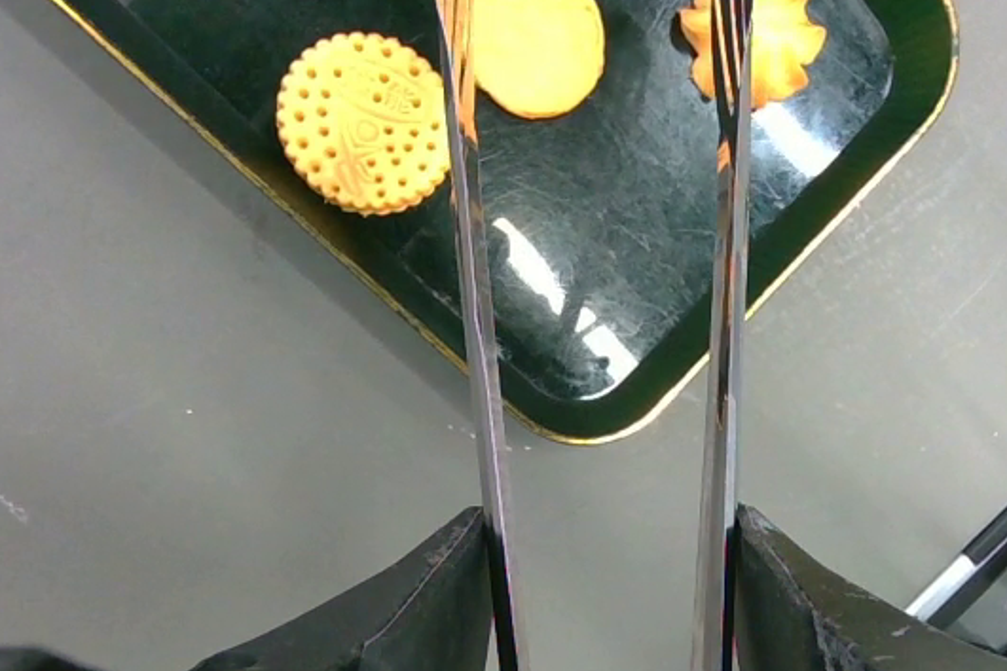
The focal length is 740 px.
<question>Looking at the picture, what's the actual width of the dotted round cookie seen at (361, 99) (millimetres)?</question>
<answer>44 millimetres or so.</answer>
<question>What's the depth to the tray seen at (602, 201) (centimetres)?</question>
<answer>Approximately 23.2 centimetres.</answer>
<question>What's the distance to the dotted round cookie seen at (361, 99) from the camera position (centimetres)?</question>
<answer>Close to 20.2 centimetres.</answer>
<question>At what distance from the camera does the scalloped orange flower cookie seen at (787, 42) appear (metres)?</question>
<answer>Somewhere near 0.224 metres.</answer>
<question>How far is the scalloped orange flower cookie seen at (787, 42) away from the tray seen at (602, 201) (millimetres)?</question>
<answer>roughly 74 millimetres</answer>
